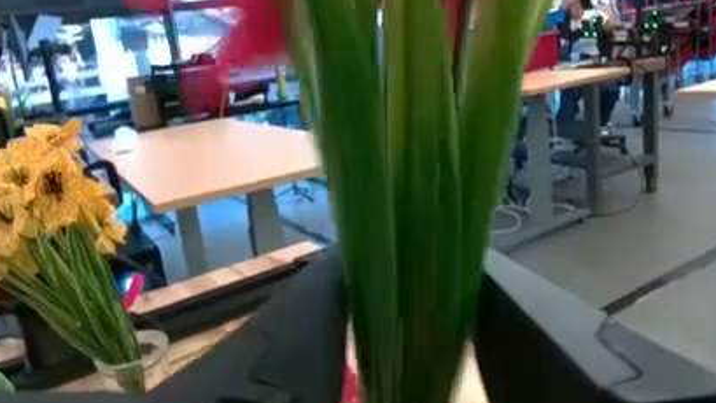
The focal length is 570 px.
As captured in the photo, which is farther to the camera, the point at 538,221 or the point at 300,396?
the point at 538,221

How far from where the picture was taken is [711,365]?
1.848 meters

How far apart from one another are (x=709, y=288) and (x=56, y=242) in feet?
8.554

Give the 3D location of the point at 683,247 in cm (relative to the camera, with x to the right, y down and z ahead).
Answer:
(157.7, 22.3, 272.4)

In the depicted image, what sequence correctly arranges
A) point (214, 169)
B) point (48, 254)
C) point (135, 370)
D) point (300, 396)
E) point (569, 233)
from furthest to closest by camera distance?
point (569, 233)
point (214, 169)
point (135, 370)
point (48, 254)
point (300, 396)

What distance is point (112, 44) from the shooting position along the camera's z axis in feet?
13.474

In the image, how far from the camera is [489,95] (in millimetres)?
84

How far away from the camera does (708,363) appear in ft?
6.107

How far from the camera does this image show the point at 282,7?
84mm

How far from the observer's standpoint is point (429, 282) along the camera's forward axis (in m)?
0.088

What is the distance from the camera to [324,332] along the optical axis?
75 millimetres

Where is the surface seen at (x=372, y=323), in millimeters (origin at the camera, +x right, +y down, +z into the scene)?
(2, 19, 90)

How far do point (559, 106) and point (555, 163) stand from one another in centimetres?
39.6

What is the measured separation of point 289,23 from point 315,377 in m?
0.050

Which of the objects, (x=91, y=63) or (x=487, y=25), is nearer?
(x=487, y=25)

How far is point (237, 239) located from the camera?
9.877ft

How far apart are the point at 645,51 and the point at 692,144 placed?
152.9 cm

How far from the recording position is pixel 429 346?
92 mm

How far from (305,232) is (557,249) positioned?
4.830ft

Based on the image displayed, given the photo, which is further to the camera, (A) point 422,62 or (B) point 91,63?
(B) point 91,63

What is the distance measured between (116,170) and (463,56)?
2.089m

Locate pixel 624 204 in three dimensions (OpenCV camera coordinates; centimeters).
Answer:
(160.3, 1.4, 339.3)

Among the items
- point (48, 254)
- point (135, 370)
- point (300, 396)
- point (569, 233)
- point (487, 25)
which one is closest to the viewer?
point (300, 396)
